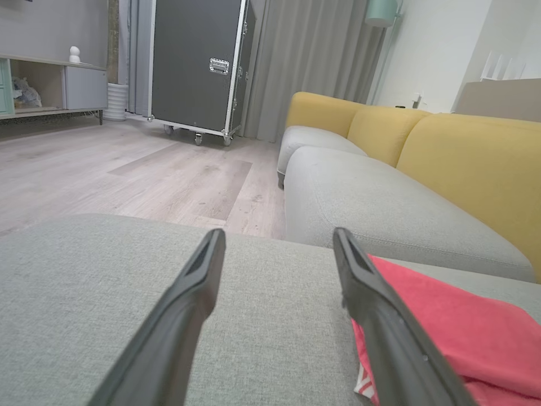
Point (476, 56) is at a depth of 5 ft.
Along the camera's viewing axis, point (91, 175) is 5 ft out.
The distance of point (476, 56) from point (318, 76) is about 7 ft.
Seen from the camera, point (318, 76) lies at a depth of 11 ft.
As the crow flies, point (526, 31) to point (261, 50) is 8 ft.
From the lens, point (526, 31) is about 5 ft away.
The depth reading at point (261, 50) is 11 ft.
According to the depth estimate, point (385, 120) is 6 ft from the camera.
